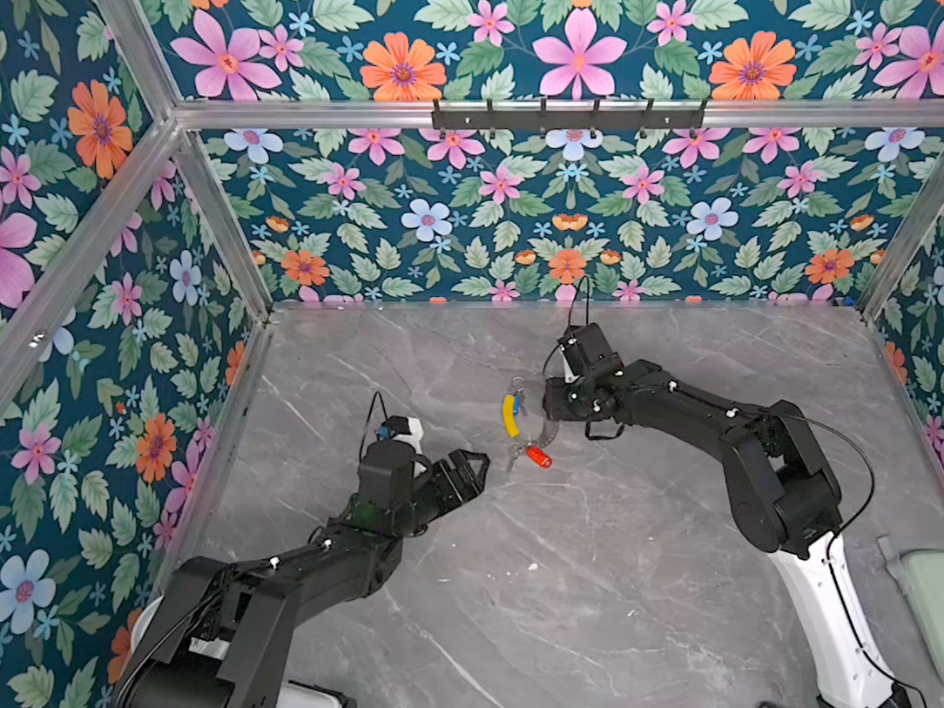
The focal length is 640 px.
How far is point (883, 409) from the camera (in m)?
1.087
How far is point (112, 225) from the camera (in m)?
0.811
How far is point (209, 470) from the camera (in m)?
1.062
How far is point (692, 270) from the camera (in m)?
1.212
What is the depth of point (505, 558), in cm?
91.8
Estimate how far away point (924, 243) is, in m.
1.113
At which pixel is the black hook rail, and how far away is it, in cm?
(596, 120), 93.4 cm
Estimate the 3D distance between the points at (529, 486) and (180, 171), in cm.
73.7
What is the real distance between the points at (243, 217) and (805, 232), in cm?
99.5
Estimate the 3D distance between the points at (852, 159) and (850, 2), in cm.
26.1
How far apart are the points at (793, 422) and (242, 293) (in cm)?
101.0
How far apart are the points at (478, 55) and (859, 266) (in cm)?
80.2
